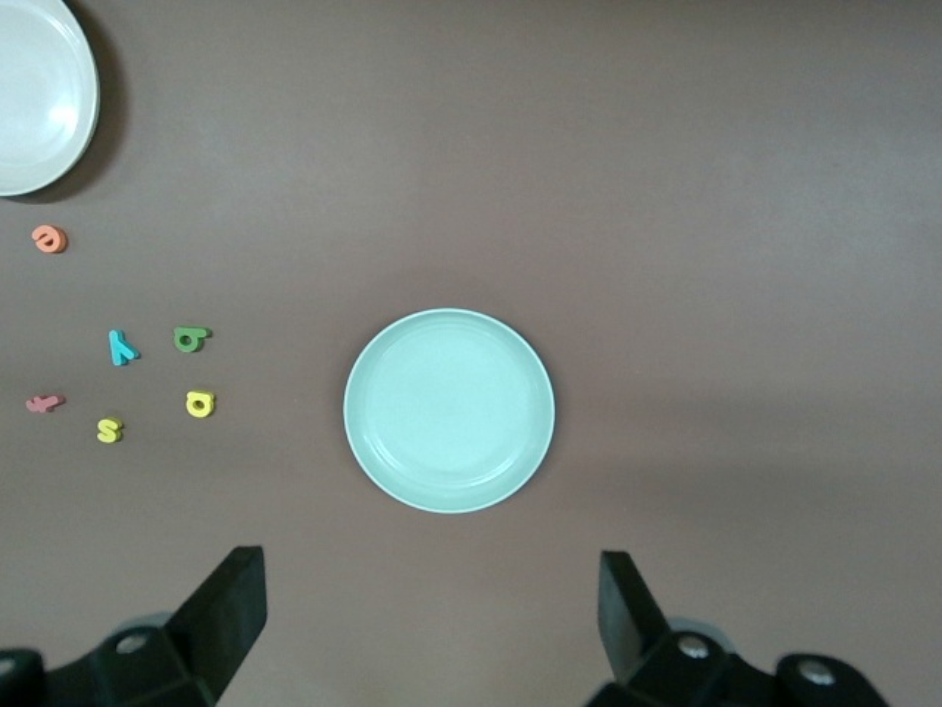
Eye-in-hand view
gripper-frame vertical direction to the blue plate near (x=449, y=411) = down
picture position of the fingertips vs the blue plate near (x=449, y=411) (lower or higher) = lower
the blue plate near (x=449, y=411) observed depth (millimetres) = 555
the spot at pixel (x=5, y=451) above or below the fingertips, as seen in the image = above
